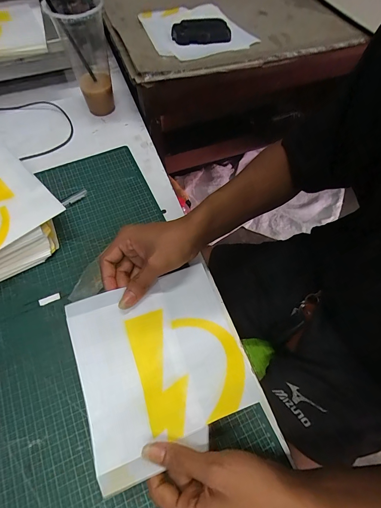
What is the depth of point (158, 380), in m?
0.31
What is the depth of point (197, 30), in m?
0.55
